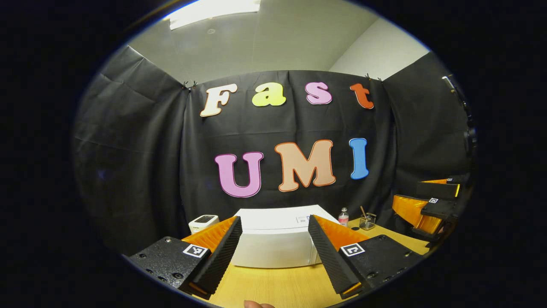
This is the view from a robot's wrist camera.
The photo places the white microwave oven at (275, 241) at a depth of 35.2 cm.
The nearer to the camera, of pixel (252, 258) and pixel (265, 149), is pixel (252, 258).
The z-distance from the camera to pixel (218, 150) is 80.9 cm.
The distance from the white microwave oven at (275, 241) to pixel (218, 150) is 67.6 cm.
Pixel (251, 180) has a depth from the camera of 77.7 cm.
